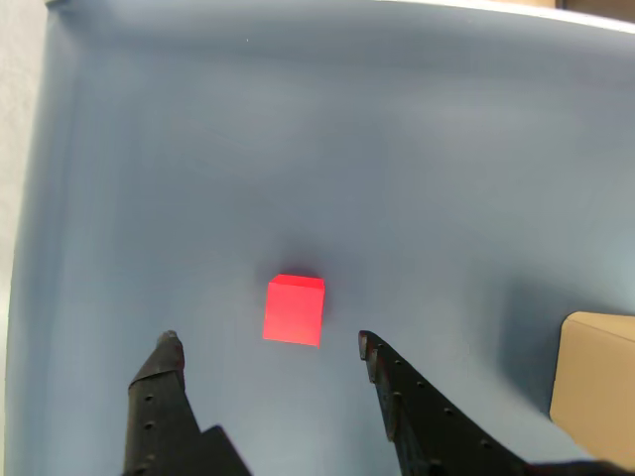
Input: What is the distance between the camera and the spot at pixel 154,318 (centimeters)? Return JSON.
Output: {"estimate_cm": 18.3}
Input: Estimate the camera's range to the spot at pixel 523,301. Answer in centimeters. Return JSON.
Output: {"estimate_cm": 17.9}
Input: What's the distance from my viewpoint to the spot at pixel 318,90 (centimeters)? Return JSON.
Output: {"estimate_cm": 17.4}
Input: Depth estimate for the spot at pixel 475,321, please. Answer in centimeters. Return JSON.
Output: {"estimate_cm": 18.0}
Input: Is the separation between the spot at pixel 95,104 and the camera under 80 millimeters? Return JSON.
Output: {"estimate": false}
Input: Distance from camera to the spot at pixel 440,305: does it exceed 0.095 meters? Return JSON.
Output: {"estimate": true}
